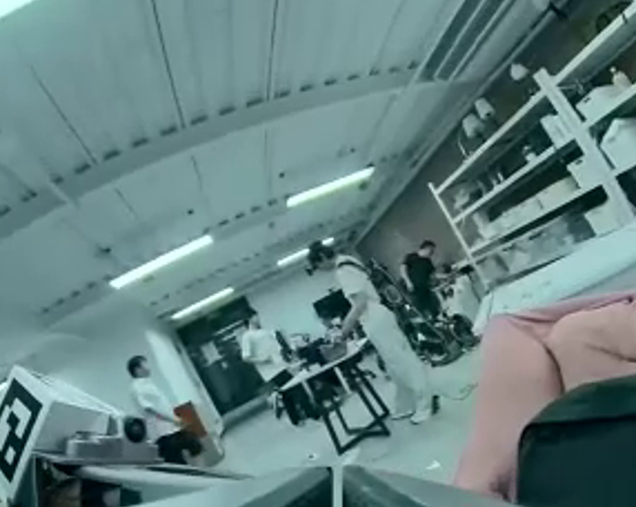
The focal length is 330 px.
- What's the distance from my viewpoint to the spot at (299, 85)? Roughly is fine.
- 2.9 m.
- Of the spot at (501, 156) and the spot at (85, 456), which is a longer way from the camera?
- The spot at (501, 156).
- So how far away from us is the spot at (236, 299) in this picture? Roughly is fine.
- 5.4 m.
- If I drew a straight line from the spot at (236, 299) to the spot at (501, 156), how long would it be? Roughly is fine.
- 4.3 m.
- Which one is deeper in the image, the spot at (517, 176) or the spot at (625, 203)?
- The spot at (517, 176).
